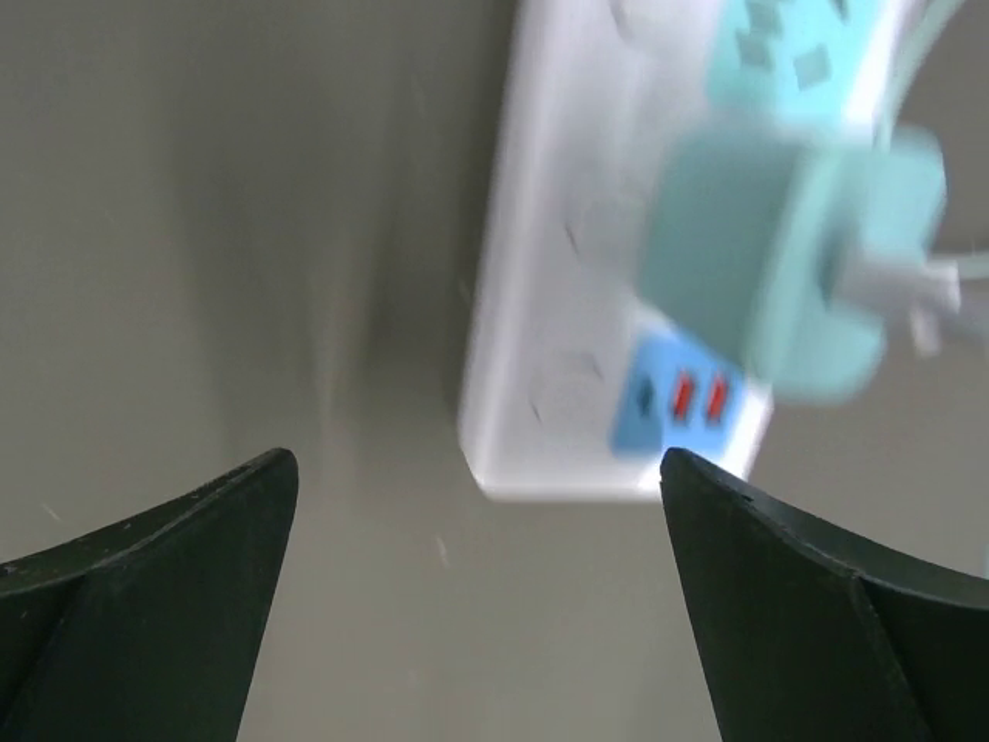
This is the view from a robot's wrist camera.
<question>if the hand moves 1.1 cm straight ahead, does it still fall short of the white power strip located at (x=566, y=294)
Return a boolean.</question>
<answer>true</answer>
<question>Find: distance between gripper tips and the blurred teal plug located at (x=788, y=257). I need it in cm. Digits only.</question>
<answer>8.3</answer>
<question>How far is the white power strip located at (x=566, y=294) displaced sideways from the gripper fingers? I need it in cm. Digits only. Positive means right.</question>
<answer>+2.0</answer>
